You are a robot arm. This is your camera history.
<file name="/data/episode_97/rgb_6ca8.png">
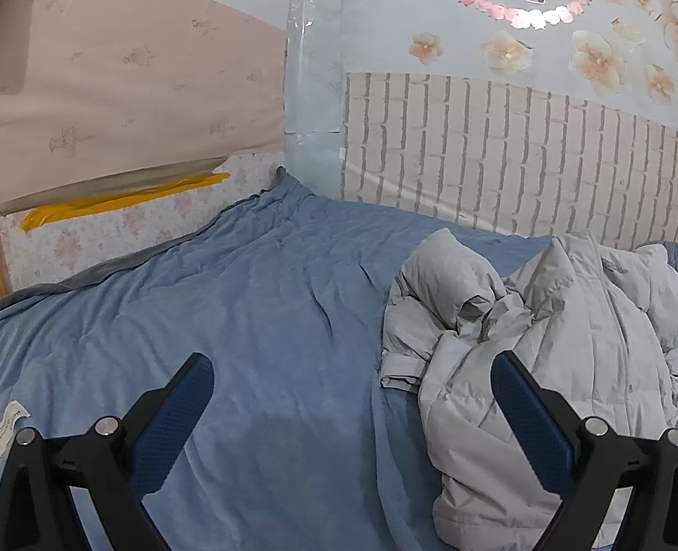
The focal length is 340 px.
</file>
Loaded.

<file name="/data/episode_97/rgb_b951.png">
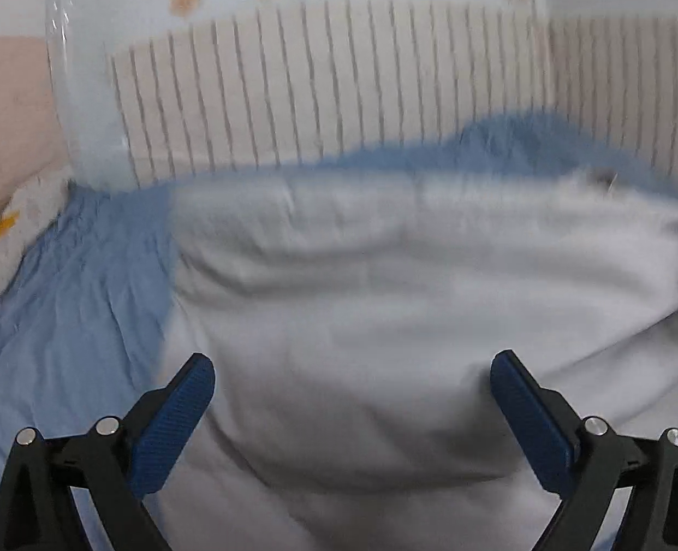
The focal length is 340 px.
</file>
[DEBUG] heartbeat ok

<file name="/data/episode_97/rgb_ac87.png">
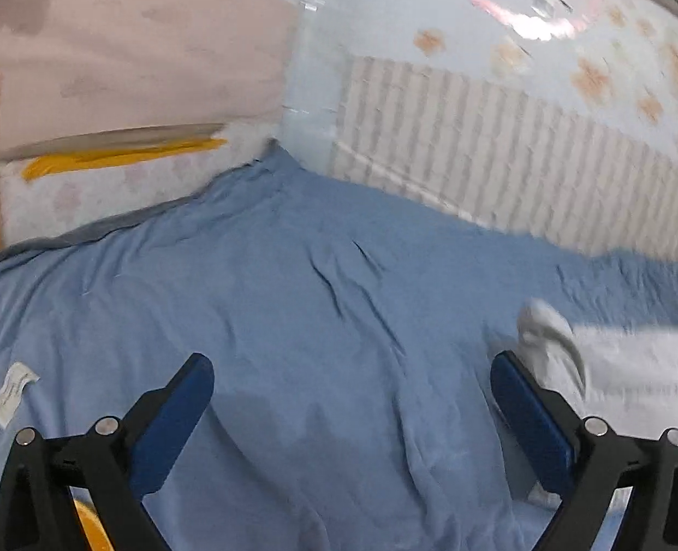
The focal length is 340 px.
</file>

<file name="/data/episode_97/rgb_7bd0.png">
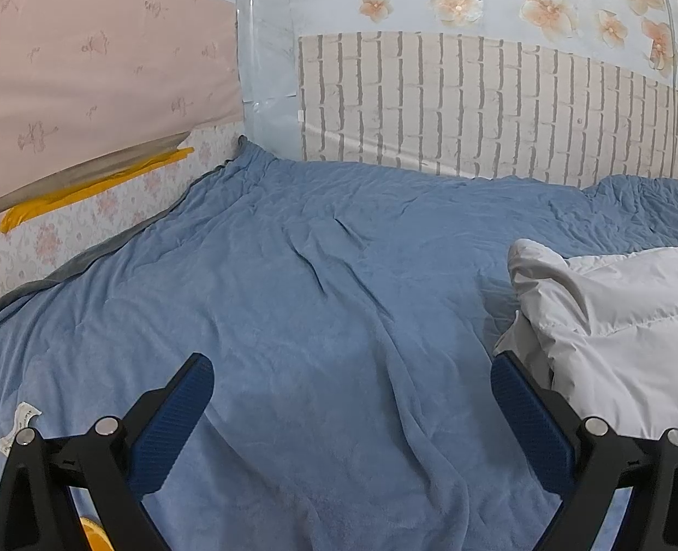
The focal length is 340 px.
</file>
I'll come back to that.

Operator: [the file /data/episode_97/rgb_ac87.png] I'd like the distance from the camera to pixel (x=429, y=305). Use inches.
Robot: About 25.4 inches from the camera.
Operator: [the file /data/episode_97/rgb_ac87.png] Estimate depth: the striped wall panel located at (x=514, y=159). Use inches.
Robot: Roughly 47.6 inches.
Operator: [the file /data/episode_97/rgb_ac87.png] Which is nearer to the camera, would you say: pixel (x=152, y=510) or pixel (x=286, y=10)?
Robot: Pixel (x=152, y=510) is closest.
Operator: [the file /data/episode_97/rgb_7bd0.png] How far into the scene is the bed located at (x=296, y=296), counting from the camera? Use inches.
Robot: I'd estimate 22.8 inches.
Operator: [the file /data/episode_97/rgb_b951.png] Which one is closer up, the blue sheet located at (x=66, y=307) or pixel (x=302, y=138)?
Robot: The blue sheet located at (x=66, y=307) is closer.
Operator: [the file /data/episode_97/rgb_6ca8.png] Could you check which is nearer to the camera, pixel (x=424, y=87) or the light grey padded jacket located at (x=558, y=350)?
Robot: It's the light grey padded jacket located at (x=558, y=350).
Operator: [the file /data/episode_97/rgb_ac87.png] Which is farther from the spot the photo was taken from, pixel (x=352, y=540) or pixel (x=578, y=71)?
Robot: Farther: pixel (x=578, y=71)
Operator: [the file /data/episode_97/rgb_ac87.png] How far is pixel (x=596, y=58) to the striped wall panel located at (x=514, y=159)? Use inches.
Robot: ~26.4 inches
